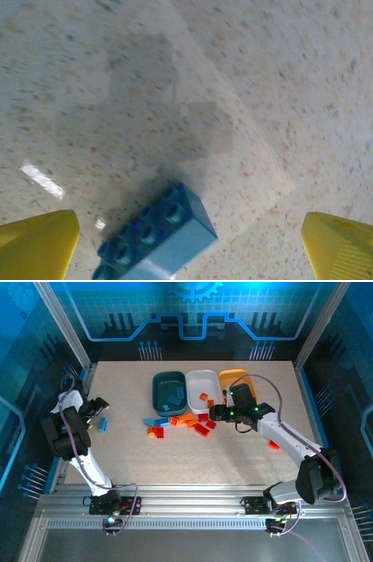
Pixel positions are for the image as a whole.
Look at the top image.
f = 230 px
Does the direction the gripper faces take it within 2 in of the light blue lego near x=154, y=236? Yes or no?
yes

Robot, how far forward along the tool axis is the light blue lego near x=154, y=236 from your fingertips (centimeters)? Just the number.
0.6

